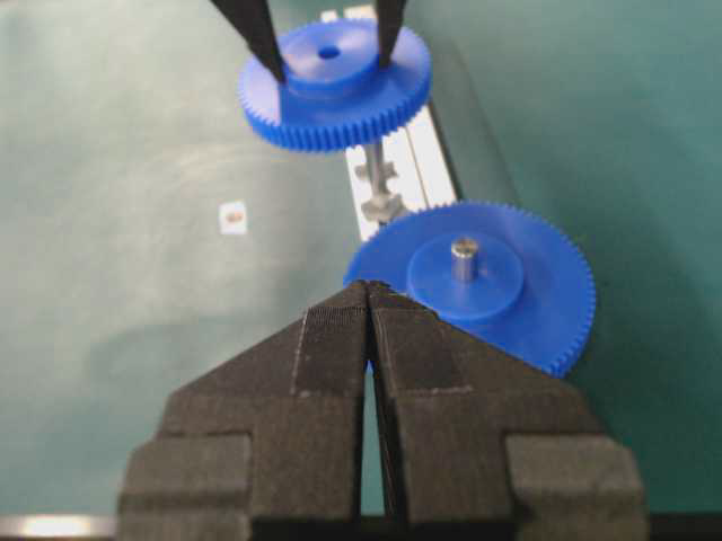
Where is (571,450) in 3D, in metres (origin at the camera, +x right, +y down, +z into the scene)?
(0.023, 0.018, 0.080)

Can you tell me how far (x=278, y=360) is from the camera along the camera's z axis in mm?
106

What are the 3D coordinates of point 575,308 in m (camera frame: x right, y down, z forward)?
(0.100, 0.012, 0.335)

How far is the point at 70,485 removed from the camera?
363mm

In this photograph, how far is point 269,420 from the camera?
0.281 ft

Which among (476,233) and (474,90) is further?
(474,90)

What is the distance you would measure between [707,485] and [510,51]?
0.355 m

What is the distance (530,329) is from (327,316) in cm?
21.9

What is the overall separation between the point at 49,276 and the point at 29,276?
0.013m

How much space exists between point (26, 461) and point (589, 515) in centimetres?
36.1

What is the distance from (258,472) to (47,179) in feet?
1.643

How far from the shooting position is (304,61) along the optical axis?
0.327 metres

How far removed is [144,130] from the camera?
1.798 ft

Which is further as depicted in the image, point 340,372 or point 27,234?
point 27,234

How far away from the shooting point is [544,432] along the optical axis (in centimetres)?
8.3

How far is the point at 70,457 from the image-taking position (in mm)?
373

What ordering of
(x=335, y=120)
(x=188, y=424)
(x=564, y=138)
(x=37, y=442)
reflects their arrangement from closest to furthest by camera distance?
(x=188, y=424)
(x=335, y=120)
(x=37, y=442)
(x=564, y=138)

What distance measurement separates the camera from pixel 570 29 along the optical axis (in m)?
0.566

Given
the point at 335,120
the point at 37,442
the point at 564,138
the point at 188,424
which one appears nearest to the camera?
the point at 188,424

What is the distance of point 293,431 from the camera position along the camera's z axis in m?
0.084

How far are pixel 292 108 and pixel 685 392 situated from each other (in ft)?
0.754

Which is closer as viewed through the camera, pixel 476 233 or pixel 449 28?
pixel 476 233

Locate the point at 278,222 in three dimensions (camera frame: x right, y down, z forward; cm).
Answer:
(-5.0, -3.7, 46.6)
